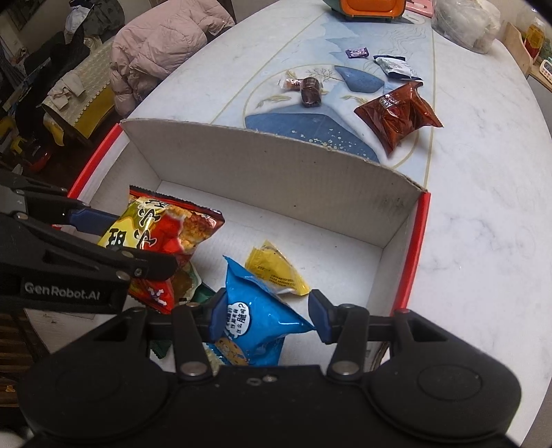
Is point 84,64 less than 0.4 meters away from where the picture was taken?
no

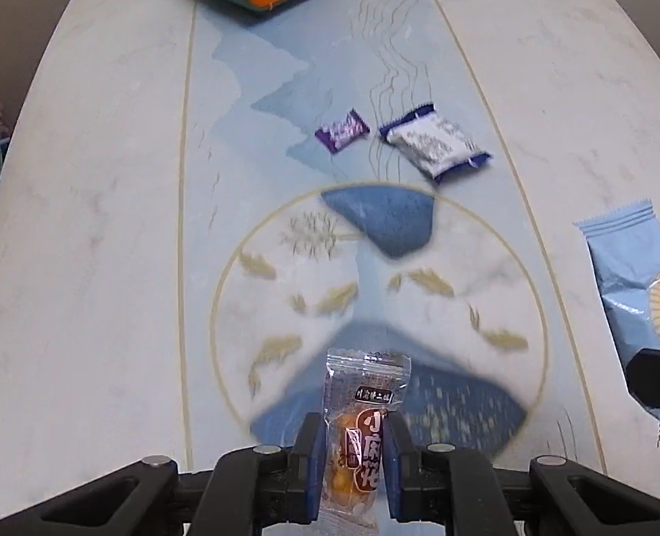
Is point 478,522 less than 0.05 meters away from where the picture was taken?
no

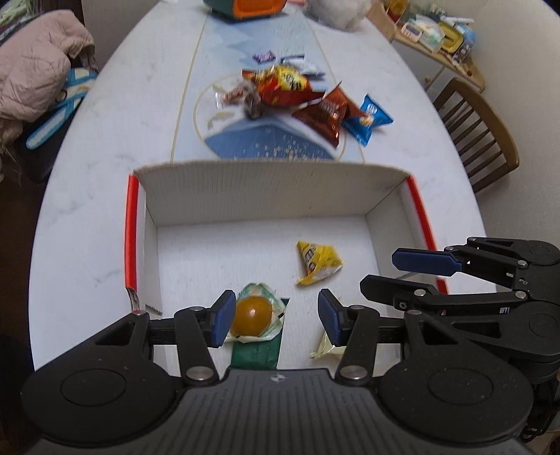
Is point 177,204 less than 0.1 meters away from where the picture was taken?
no

